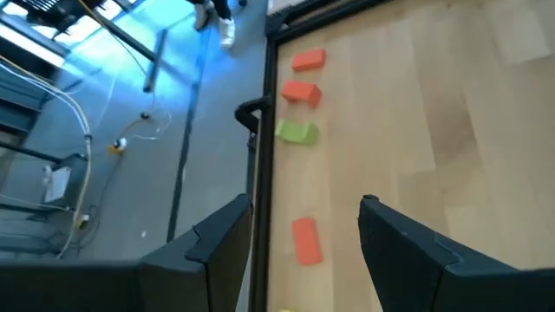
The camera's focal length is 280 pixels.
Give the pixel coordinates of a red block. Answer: (305, 241)
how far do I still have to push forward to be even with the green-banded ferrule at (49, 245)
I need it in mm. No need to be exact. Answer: I can't tell, because I don't see any green-banded ferrule.
